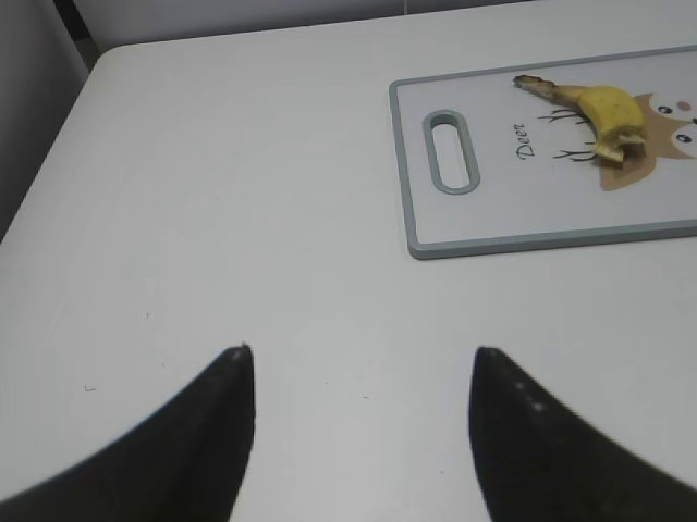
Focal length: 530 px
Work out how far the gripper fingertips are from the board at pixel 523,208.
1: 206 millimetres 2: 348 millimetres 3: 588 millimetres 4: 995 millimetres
2
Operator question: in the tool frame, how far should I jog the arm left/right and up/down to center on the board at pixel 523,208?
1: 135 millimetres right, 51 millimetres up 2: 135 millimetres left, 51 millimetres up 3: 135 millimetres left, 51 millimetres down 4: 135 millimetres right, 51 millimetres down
4
